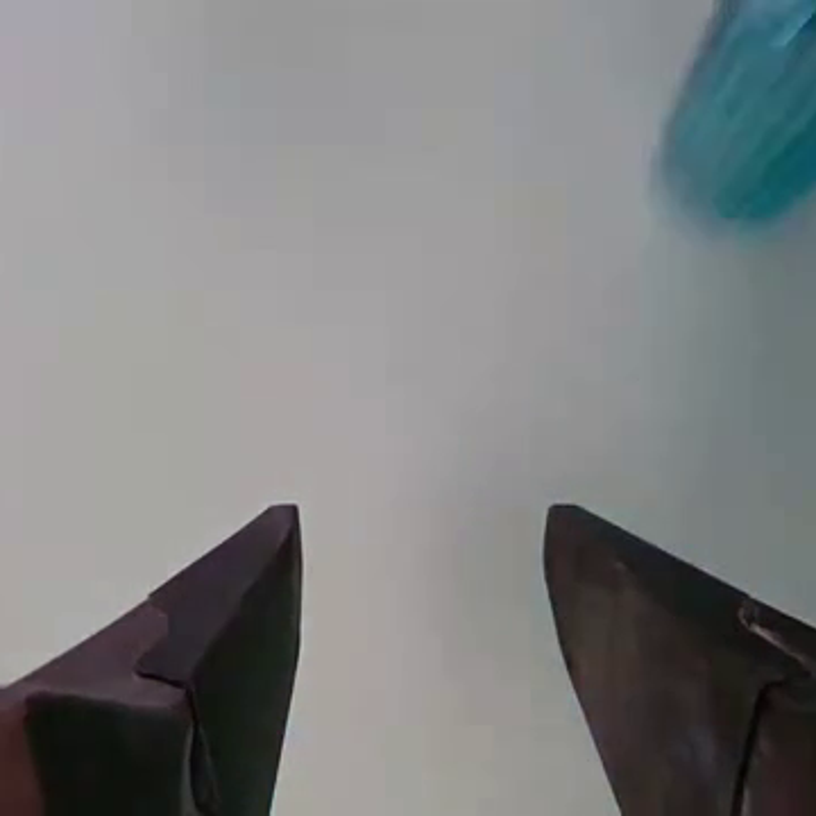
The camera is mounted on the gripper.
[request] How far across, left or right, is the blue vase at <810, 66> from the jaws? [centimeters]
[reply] 10.0 cm to the right
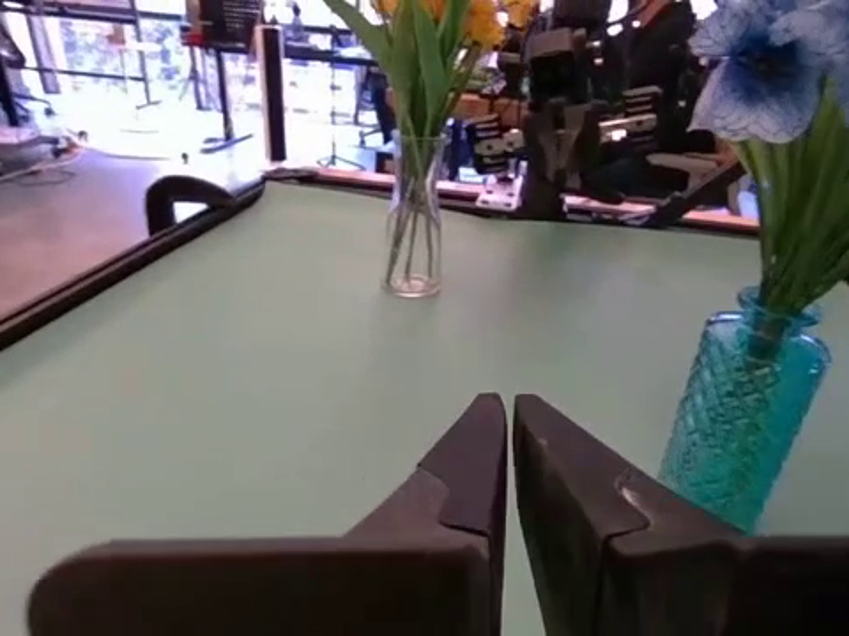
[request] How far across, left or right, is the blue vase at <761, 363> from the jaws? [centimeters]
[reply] 12.1 cm to the right
